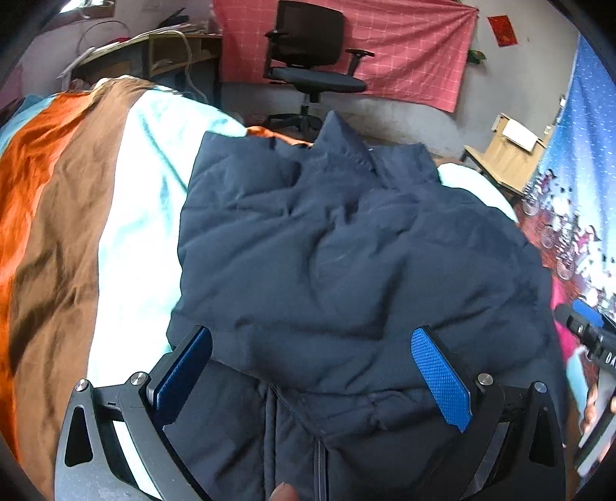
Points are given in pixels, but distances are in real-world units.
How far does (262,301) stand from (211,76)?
69.29 inches

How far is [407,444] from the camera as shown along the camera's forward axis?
111mm

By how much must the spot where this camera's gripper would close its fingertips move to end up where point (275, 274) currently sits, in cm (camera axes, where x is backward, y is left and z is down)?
(-0.8, 1.9, -2.7)

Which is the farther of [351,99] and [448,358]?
[351,99]

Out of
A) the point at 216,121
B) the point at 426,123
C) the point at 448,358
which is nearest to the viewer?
the point at 448,358

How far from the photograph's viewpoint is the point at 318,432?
121 mm

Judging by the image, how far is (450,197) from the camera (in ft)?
1.004

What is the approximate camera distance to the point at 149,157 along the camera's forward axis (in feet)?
0.702

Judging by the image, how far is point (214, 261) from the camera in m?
0.140

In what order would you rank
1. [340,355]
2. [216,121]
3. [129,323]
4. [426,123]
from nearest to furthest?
1. [340,355]
2. [129,323]
3. [216,121]
4. [426,123]

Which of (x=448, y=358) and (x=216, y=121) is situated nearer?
(x=448, y=358)

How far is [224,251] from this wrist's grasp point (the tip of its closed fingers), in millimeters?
67

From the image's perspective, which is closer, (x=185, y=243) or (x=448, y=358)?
(x=448, y=358)

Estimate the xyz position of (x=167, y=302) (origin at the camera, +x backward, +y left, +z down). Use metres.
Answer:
(-0.172, 0.119, 0.035)

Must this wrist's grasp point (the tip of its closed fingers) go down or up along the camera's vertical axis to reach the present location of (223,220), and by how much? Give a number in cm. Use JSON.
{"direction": "up", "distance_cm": 6.2}

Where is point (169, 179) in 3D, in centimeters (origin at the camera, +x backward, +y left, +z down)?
(-21.8, 15.3, -8.9)

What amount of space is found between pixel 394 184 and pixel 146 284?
0.299 m

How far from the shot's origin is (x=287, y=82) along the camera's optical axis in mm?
872

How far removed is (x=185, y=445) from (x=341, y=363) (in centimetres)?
11.6

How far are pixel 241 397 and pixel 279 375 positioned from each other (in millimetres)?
32

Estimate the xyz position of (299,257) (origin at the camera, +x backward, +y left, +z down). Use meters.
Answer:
(-0.144, 0.006, -0.002)

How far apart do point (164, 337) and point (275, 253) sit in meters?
0.113

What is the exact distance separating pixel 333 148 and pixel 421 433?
0.324m

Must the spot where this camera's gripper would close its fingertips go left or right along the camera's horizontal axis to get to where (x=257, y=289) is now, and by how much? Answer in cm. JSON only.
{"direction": "left", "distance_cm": 3.0}

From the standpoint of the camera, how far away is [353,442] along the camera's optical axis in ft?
0.380

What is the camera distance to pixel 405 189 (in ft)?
0.936

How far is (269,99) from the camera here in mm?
1373
